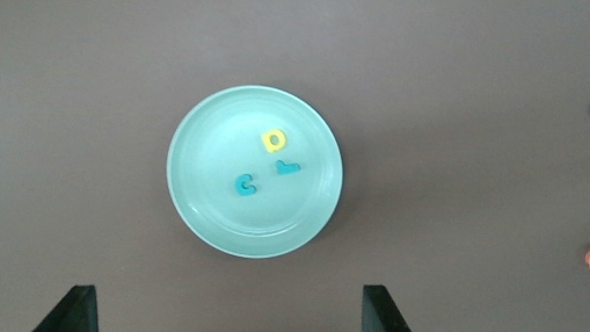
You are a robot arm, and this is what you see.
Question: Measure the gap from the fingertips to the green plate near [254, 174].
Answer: My estimate: 361 mm.

